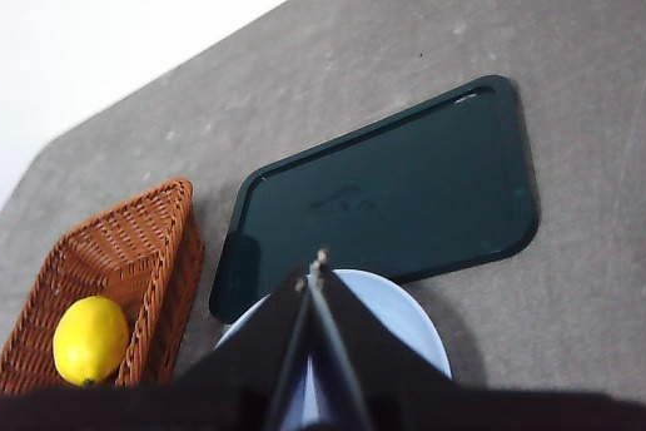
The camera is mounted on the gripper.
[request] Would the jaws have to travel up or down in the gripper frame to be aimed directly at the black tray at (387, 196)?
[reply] down
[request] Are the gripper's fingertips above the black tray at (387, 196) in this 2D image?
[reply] no
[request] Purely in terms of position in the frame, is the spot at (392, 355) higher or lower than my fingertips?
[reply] lower
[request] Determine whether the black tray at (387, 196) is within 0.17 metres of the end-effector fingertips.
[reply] no
